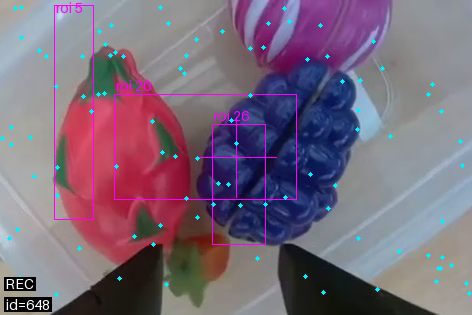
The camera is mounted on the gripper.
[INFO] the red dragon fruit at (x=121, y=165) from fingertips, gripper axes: left: 3.1 cm, then up: 2.9 cm, then forward: 0.7 cm
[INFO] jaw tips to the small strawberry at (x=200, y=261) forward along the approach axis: 3.4 cm
